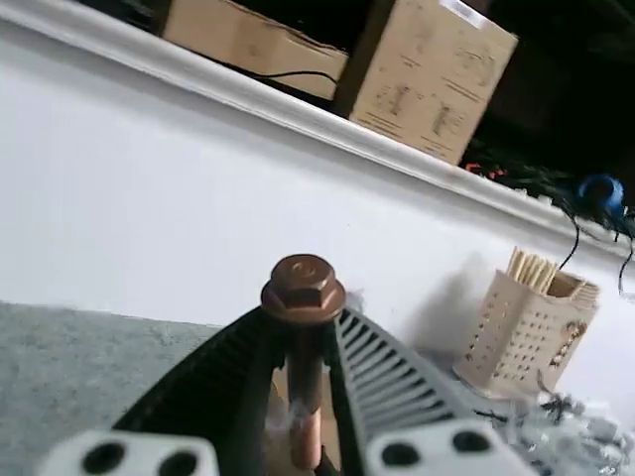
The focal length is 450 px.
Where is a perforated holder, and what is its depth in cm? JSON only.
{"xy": [526, 333], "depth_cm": 57.1}
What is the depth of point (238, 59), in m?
0.466
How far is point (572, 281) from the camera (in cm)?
59.6
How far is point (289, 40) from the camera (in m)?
0.488
